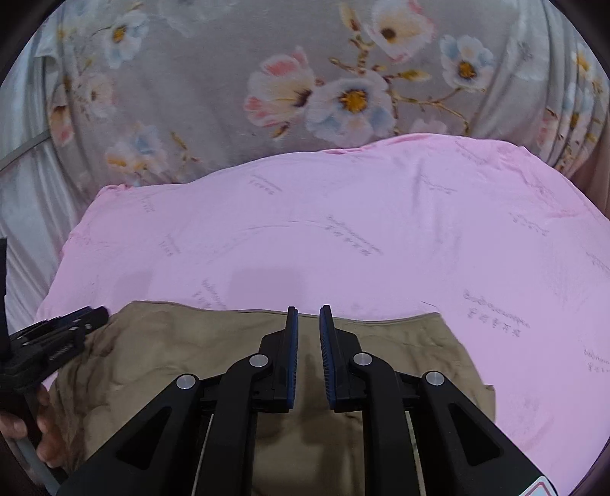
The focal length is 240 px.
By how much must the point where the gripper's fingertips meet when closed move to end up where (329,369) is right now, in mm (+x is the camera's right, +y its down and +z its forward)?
(7, 3, -53)

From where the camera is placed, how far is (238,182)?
511 millimetres

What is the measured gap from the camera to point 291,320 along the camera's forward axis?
0.108m

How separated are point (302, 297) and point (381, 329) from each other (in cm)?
11.0

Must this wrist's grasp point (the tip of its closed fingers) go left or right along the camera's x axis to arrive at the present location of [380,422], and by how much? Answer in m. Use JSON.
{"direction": "right", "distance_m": 0.018}

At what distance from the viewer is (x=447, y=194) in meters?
0.371

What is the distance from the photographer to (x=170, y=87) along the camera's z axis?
39.2 centimetres

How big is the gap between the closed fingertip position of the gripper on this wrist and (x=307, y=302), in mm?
144

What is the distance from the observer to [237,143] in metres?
0.548

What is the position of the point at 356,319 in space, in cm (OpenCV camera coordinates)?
(5.3, 6.6, 24.0)

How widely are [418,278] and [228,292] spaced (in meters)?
0.245

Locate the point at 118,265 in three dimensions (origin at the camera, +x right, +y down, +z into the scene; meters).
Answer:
(-0.408, 0.019, 0.395)

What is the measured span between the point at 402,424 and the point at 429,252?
0.283 meters

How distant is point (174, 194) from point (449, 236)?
2.115 feet

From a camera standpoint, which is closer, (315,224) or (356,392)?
(356,392)

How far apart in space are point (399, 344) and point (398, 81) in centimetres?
54.3

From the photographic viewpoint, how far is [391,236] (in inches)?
12.75

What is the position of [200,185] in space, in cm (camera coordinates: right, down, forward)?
(-28.2, -18.9, 56.7)

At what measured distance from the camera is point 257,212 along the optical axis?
0.428 metres

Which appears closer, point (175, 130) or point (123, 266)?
point (123, 266)

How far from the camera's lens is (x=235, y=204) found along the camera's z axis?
45.9 centimetres

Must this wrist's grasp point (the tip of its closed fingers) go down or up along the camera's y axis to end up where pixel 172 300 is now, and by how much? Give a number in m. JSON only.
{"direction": "down", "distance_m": 0.030}

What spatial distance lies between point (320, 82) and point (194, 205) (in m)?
0.406

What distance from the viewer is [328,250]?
331 millimetres

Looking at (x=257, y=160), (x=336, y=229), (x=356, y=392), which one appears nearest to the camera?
(x=356, y=392)

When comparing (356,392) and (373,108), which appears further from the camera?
(373,108)

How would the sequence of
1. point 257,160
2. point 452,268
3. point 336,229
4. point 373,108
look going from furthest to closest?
point 257,160
point 373,108
point 336,229
point 452,268
